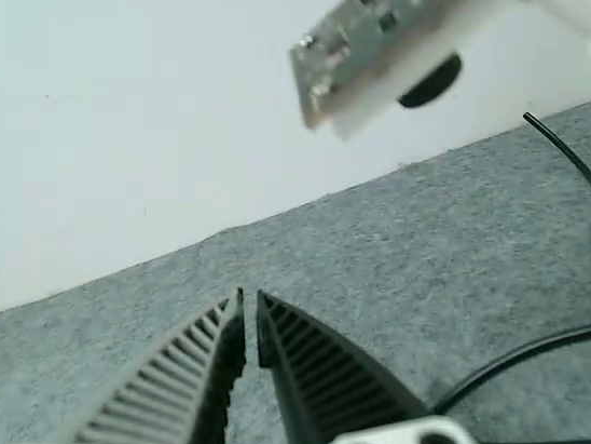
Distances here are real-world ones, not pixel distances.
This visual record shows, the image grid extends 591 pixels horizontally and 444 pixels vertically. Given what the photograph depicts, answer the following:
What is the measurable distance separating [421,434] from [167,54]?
404 millimetres

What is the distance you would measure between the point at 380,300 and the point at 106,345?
22.8cm

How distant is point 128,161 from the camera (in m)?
0.46

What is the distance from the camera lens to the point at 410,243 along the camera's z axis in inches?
14.50

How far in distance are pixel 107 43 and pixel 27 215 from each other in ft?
0.61

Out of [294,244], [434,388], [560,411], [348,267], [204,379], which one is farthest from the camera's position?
[294,244]

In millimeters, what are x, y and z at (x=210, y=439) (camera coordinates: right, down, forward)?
(-15, 39, 89)

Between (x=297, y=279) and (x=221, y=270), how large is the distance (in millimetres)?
84

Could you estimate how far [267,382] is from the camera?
301 millimetres

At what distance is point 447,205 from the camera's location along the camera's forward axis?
0.39m

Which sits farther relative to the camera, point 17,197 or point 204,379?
point 17,197

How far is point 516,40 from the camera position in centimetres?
42.9

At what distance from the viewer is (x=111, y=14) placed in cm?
39.9

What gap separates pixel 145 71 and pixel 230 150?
0.328ft

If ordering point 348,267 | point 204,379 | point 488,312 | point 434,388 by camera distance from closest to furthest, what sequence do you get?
point 204,379 < point 434,388 < point 488,312 < point 348,267

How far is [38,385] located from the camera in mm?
385

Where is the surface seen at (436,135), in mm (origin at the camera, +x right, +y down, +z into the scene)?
(134, -82, 462)

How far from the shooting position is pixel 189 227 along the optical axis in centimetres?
48.8

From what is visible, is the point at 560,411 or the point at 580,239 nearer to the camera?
the point at 560,411

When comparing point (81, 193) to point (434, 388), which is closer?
point (434, 388)

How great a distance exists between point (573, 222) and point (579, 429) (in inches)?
6.13

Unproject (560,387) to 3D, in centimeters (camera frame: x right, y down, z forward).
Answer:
(12.5, 7.8, 23.2)

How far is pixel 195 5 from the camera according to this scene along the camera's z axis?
0.40 meters
